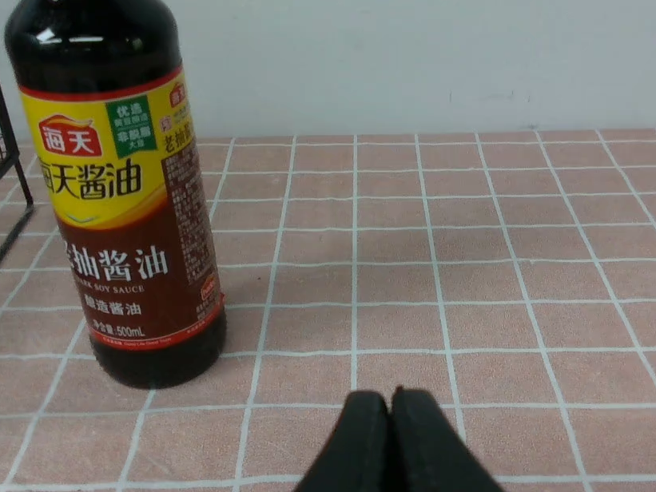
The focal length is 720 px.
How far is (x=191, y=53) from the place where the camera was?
0.583 metres

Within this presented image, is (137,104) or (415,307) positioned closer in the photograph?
(137,104)

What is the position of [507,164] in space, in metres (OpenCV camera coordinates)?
(0.150, -0.068, 0.601)

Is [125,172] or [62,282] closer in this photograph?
[125,172]

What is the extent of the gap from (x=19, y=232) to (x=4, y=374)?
0.514 feet

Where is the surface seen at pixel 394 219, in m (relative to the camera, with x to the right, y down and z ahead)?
(0.049, -0.020, 0.534)

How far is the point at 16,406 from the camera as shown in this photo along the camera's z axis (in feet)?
1.277

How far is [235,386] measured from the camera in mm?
395

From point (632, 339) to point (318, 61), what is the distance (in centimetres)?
32.6

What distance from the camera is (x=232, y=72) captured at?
1.952ft

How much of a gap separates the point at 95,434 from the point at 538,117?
0.451m

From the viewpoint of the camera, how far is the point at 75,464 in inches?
14.09

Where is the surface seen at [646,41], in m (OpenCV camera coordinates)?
(0.263, -0.169, 0.594)

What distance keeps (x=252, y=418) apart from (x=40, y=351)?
137 mm

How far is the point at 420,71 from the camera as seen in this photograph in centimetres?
60.3

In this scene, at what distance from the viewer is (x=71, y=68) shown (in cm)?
27.0

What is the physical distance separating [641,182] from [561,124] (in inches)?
3.84

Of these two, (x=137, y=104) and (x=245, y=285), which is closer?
(x=137, y=104)

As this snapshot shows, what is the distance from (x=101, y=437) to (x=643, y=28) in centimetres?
51.1

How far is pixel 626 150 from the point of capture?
617mm

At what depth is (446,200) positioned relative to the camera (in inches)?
21.81
